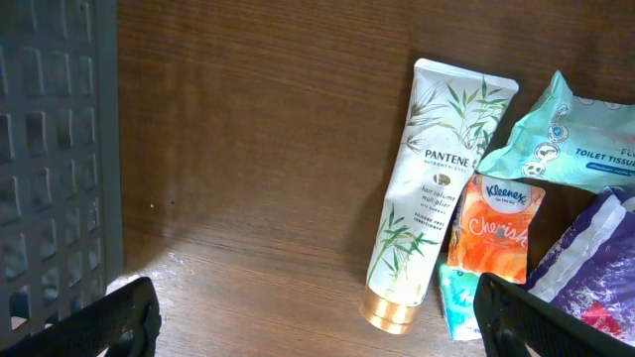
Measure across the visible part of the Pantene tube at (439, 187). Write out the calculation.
True size ≈ 21.3 cm
Endpoints: (406, 333), (467, 70)
Apparent size = √((467 − 406)² + (333 − 70)²) = 270 px
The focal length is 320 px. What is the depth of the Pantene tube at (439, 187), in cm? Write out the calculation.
Distance from the camera = focal length × true size ÷ apparent size = 320 × 21.3 ÷ 270 = 25.2 cm
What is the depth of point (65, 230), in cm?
23.5
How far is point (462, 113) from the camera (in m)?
0.232
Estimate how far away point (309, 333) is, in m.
0.326
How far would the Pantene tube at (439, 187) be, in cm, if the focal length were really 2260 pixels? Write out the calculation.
Distance from the camera = focal length × true size ÷ apparent size = 2260 × 21.3 ÷ 270 = 178.3 cm
